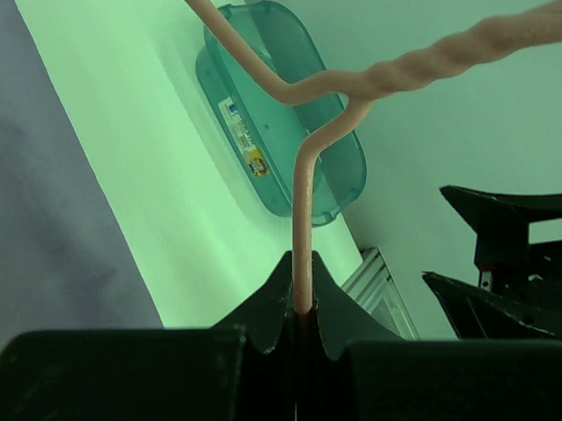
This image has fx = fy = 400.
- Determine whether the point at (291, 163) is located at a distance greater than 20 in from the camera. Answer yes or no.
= yes
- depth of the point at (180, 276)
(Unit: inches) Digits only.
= 21.4
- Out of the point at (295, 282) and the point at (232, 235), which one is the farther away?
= point at (232, 235)
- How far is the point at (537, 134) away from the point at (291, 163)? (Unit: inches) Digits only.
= 16.0
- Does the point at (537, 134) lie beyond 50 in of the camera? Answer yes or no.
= no
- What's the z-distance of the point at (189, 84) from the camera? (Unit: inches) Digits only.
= 24.5
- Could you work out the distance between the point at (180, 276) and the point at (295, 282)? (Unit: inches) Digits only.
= 18.1
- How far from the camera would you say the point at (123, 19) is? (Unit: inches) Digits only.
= 22.3
